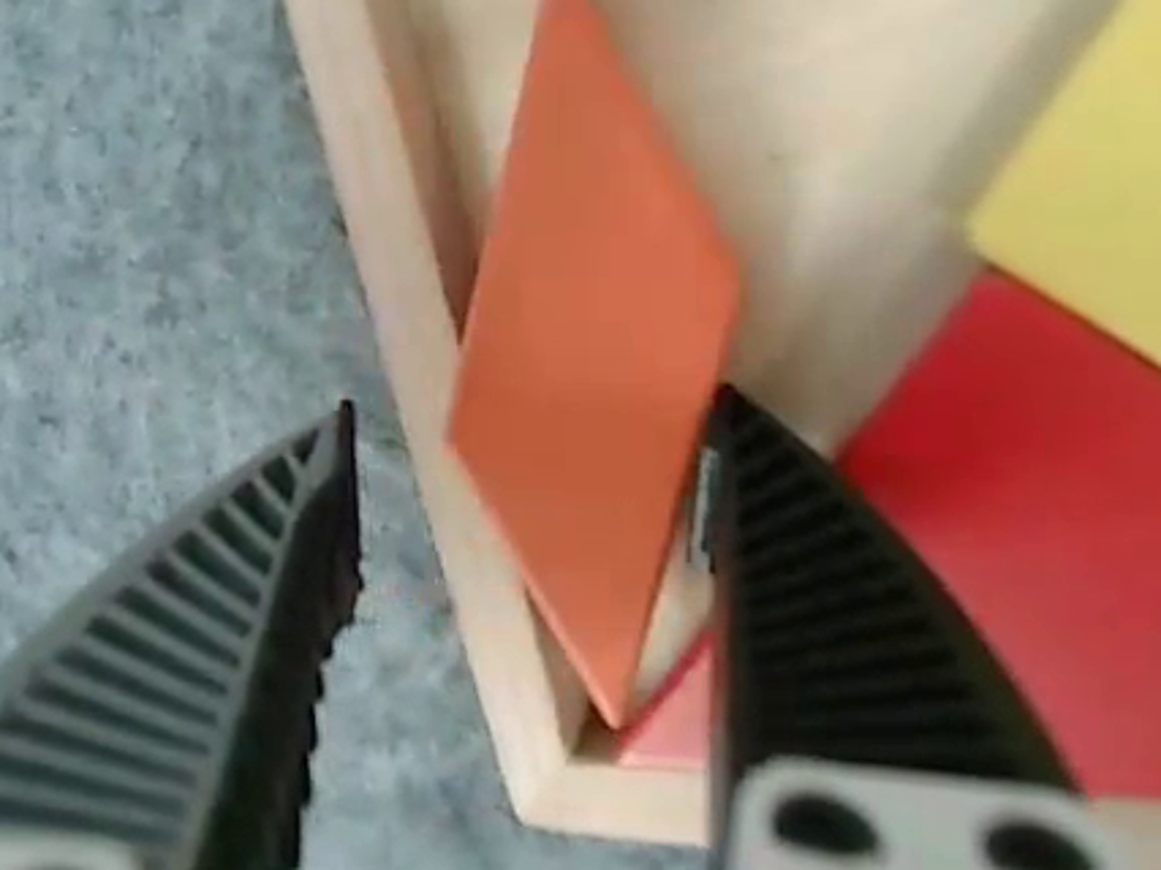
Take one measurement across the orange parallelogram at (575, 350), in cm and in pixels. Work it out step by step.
Physical span ≈ 2.9 cm
Edge pixels: (462, 339), (724, 365)
Apparent span = √((724 − 462)² + (365 − 339)²) = 263 px
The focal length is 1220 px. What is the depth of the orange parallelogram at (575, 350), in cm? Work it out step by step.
Distance = focal length × physical span ÷ apparent span = 1220 × 2.9 ÷ 263 = 13.5 cm
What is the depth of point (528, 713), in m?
0.16
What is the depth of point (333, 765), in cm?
17.8
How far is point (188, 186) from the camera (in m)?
0.17
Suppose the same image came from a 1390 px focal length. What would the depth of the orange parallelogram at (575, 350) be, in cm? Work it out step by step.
Distance = focal length × physical span ÷ apparent span = 1390 × 2.9 ÷ 263 = 15.3 cm
